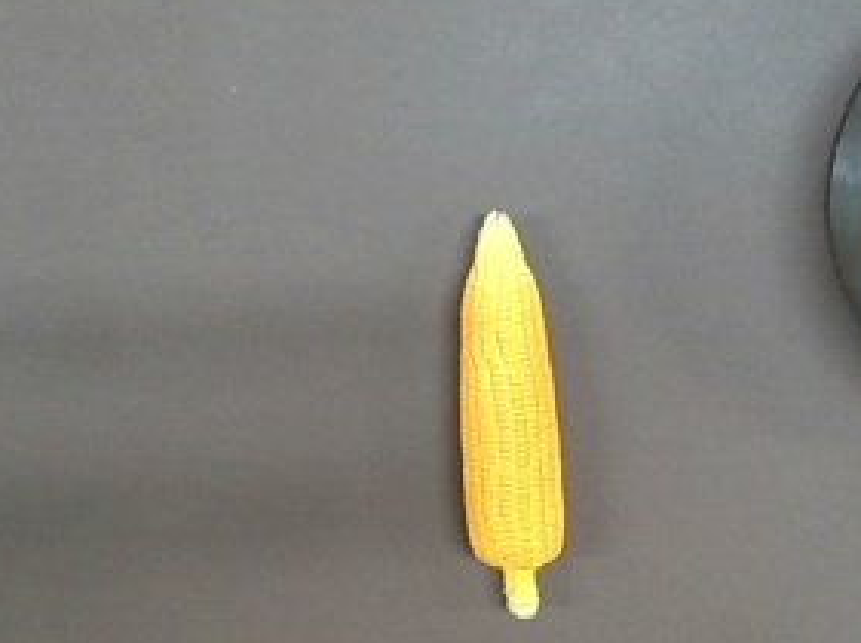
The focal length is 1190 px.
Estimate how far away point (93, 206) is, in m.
0.610
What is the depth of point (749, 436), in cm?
62.9
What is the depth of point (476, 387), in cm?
58.9
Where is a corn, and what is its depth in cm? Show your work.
Location: (507, 411)
Opposite edges: (497, 212), (520, 616)
Size in the image = √((520 − 497)² + (616 − 212)²) = 405 px
True size ≈ 21.0 cm
Depth = focal length × true size / size in the image = 1190 × 21.0 / 405 = 61.7 cm
